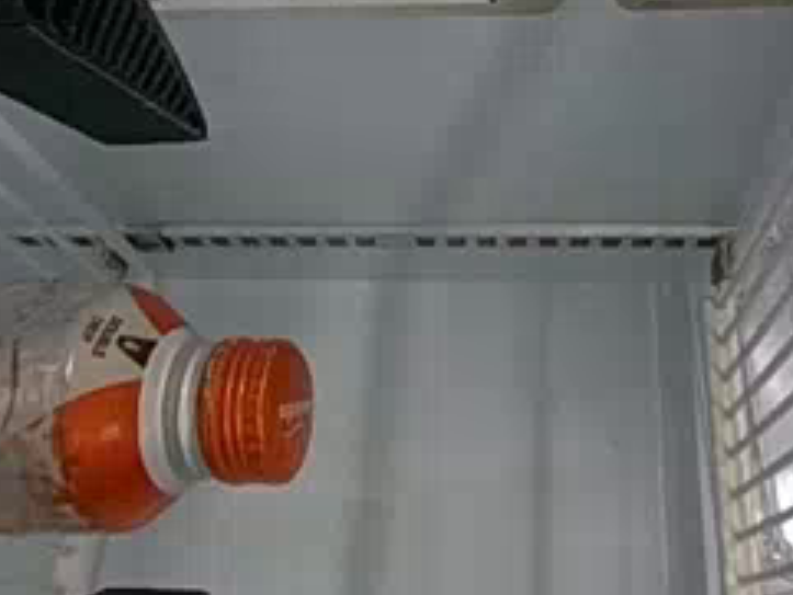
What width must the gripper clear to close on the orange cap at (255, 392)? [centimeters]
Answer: 2.8 cm
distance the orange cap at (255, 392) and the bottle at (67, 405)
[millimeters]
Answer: 41 mm
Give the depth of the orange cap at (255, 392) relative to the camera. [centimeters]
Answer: 17.0 cm
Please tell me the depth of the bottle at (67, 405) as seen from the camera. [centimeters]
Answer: 16.0 cm
